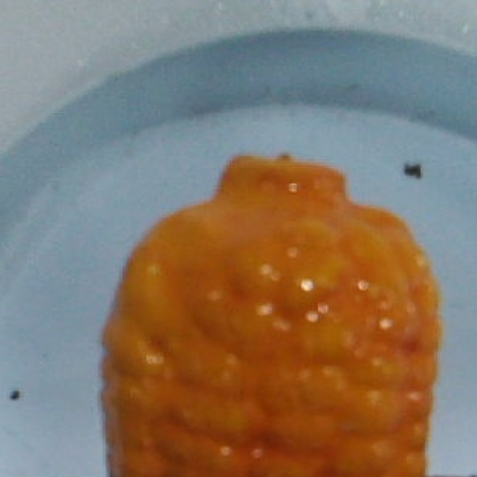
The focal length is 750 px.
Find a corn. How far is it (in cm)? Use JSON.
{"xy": [271, 335], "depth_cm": 8.3}
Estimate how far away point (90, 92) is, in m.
0.164
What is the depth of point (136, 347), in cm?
8.7
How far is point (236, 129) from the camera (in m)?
0.164
